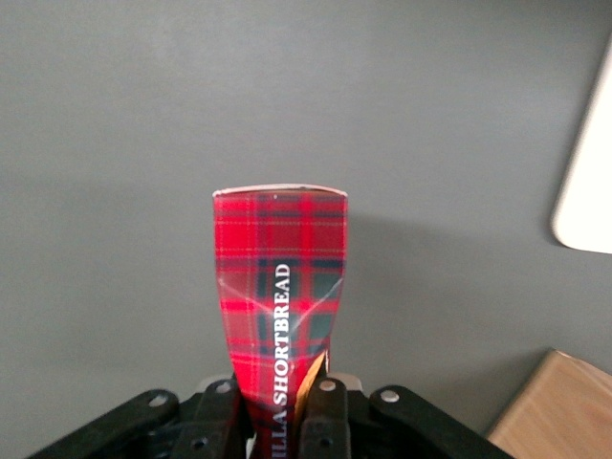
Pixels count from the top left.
The straight-line distance between the box at (278, 277) and the spot at (14, 98) is 434 millimeters.
By my estimate, the box at (278, 277) is 125 millimeters from the camera.
The vector from the spot at (317, 388) to the spot at (554, 17) has a length of 460 millimeters.
The distance from the camera to the spot at (276, 382) comes out to 125 millimeters.
The spot at (276, 382) lies at a distance from the spot at (224, 274) of about 40 millimeters.
Measured point to point, the spot at (552, 152) and the spot at (270, 310) are 436 millimeters apart.
